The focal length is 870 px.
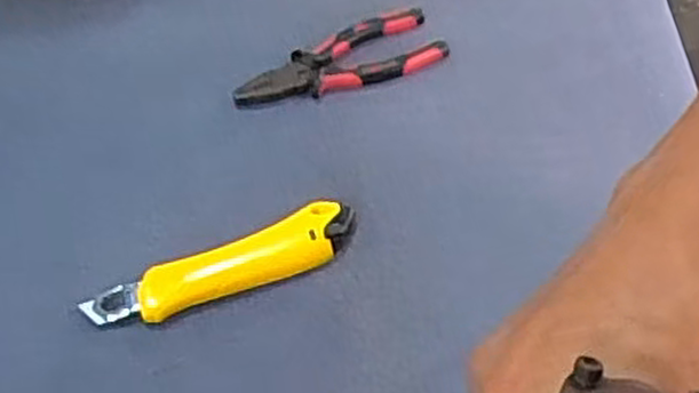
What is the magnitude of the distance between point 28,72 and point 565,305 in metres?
0.471

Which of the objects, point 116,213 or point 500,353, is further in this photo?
point 116,213

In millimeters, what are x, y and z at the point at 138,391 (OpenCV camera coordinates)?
(-117, 109, 503)

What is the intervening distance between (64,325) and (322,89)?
22.8 cm

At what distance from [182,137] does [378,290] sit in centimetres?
17.4

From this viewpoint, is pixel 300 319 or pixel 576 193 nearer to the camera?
pixel 300 319

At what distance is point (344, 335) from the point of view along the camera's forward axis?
52.4 cm

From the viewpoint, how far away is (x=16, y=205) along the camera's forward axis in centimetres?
56.6

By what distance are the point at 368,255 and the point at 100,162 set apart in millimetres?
188

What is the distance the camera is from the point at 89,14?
0.653m

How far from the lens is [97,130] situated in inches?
23.44

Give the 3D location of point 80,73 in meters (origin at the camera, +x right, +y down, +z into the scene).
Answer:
(-0.190, -0.087, 0.626)

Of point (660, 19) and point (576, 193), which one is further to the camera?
point (660, 19)

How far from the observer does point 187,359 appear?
51.1 centimetres

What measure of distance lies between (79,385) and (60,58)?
246 mm

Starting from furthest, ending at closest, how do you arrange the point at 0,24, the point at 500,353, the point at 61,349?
the point at 0,24
the point at 61,349
the point at 500,353

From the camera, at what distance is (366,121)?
60.7cm

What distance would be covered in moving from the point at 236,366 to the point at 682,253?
11.95 inches

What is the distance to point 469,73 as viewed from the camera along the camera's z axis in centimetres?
63.6

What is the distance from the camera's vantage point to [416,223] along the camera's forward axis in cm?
56.7

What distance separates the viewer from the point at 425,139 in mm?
601

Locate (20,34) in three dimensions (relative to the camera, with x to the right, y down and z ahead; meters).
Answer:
(-0.238, -0.118, 0.644)

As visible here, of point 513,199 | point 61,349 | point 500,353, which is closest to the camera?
point 500,353
